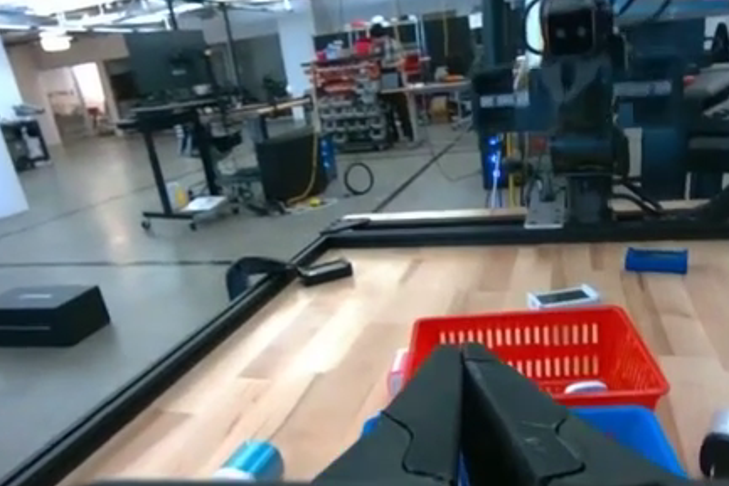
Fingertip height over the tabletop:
0.190 metres
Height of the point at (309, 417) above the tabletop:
0.000 metres
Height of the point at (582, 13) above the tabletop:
0.261 metres
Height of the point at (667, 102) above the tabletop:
0.179 metres
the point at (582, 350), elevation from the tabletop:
0.027 metres
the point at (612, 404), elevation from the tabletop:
0.057 metres
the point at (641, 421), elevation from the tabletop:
0.057 metres
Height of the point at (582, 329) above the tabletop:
0.043 metres
